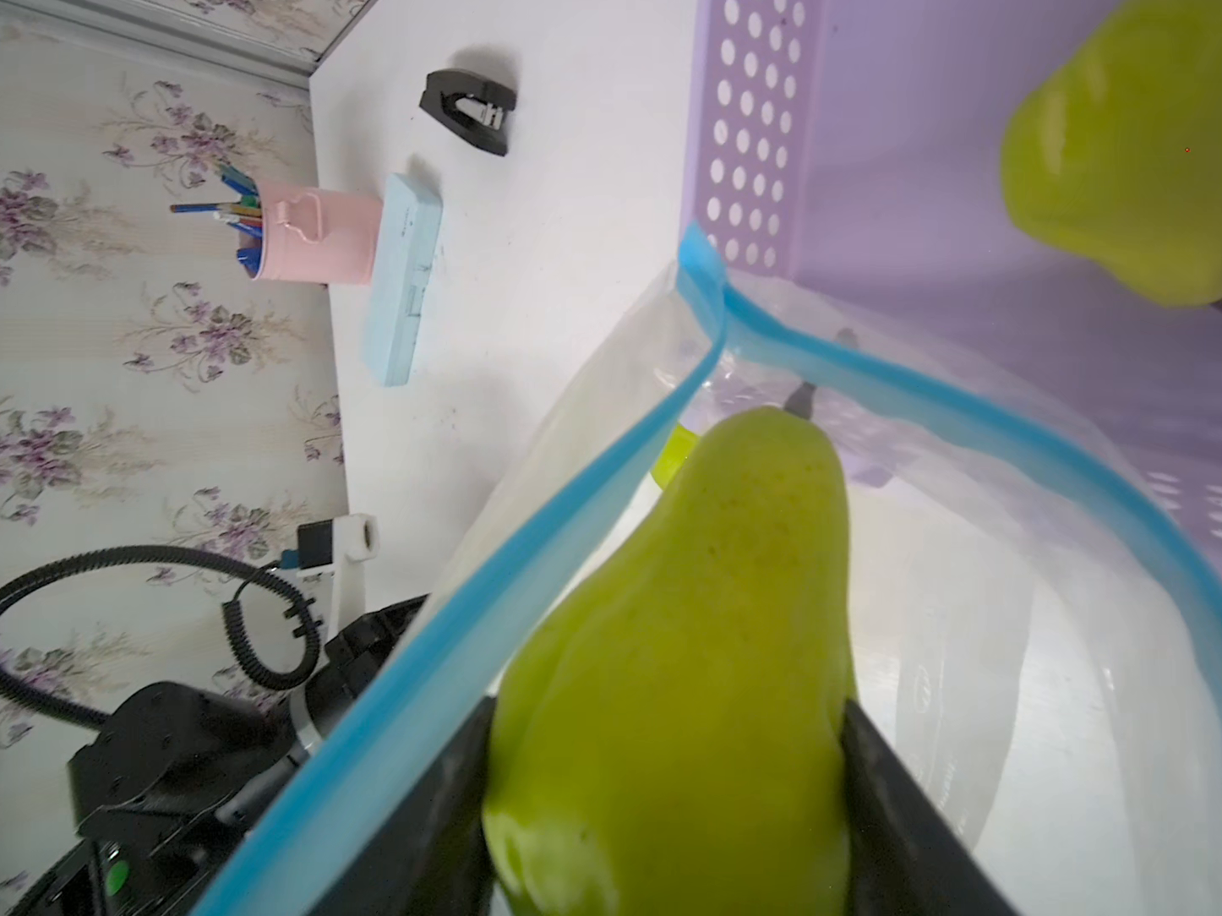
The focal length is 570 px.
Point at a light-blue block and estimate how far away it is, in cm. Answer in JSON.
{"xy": [413, 209], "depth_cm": 52.7}
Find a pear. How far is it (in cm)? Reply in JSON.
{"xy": [1140, 146], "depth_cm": 17.6}
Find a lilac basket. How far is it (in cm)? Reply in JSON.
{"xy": [886, 19], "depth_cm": 25.4}
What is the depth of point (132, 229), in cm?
63.8
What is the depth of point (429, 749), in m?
0.15
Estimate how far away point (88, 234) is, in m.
0.61
